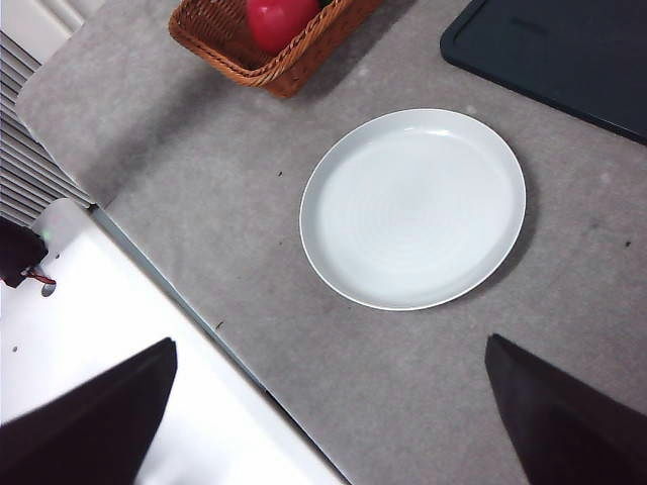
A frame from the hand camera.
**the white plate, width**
Something like 18.4 cm.

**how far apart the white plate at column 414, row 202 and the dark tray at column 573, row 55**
Around 18.6 cm, point to point.

